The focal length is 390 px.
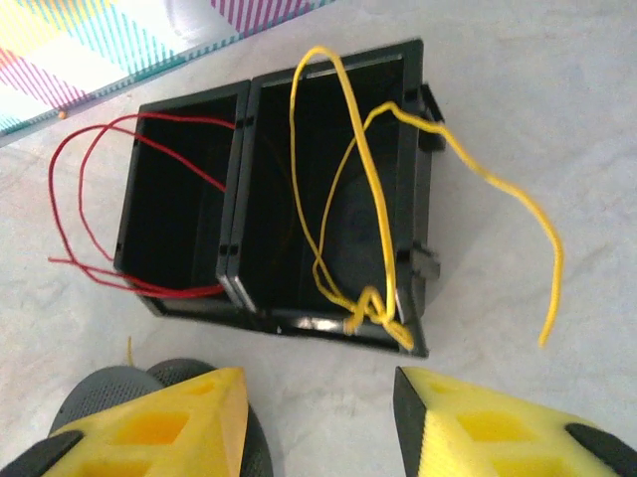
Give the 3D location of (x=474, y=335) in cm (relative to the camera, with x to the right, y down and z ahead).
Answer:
(10.3, 6.1, 25.0)

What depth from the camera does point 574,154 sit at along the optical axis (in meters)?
0.240

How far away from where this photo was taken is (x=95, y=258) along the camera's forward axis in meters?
0.460

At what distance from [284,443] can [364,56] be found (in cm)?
28.3

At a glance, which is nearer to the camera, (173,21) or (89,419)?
(89,419)

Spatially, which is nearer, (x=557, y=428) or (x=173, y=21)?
(x=557, y=428)

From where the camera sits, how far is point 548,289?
0.770 ft

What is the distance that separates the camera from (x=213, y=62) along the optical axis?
0.416m

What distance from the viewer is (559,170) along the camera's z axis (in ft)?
0.795

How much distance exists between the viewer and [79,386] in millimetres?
328

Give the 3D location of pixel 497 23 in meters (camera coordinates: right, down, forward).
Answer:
(0.131, -0.155, 0.277)

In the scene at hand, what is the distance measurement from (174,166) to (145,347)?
186 millimetres

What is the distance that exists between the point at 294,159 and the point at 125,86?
0.331 m

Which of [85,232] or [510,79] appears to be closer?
[510,79]

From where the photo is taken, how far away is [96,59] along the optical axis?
468 millimetres

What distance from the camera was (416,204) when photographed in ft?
0.708

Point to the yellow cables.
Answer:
(368, 304)

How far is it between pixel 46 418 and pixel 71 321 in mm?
116
